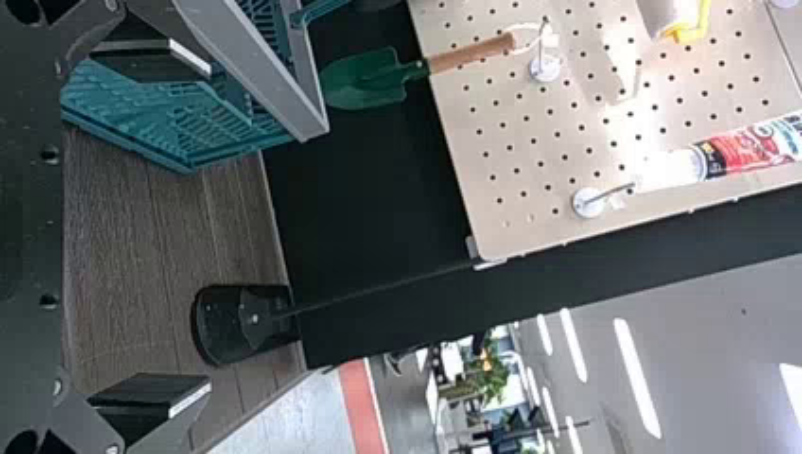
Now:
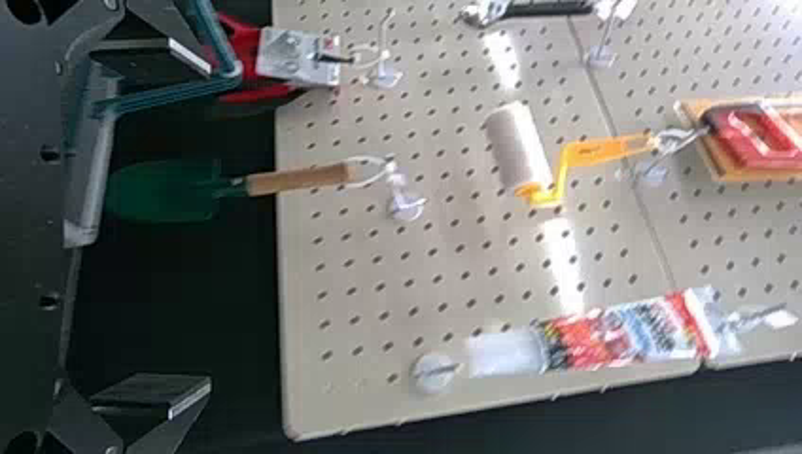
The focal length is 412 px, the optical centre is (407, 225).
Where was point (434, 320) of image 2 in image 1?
[583, 162]
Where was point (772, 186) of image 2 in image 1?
out of view
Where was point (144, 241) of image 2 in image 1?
hidden
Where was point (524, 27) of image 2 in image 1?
out of view
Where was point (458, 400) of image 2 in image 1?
[612, 221]
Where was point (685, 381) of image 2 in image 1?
out of view
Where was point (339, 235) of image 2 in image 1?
[489, 102]
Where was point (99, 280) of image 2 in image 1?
[286, 173]
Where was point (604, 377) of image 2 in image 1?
[736, 190]
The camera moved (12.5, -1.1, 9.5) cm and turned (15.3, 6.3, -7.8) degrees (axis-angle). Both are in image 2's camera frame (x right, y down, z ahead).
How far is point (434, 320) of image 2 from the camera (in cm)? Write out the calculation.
Same point in image 1: (583, 162)
Lens distortion: small
Corrected for the turn = (583, 162) rotated by (-15.3, -6.3, 7.8) degrees = (531, 293)
Parallax in x = 531 - 434 = 97 px
Pixels from centre = 531 - 407 = 124 px
Depth = (focal length × move right - pixels from centre × move ahead) / parallax = (412 × 12.5 - 124 × 9.5) / 97 = (5150 - 1178) / 97 = 3972 / 97 = 40.9 cm
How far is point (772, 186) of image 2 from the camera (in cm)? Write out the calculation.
Same point in image 1: out of view, so can't triangulate
Estimated depth ≈ 47.3 cm
